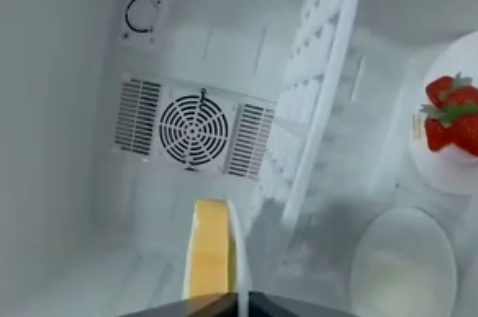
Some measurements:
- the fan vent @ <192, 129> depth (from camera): 281 millimeters.
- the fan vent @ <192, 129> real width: 83 millimeters.
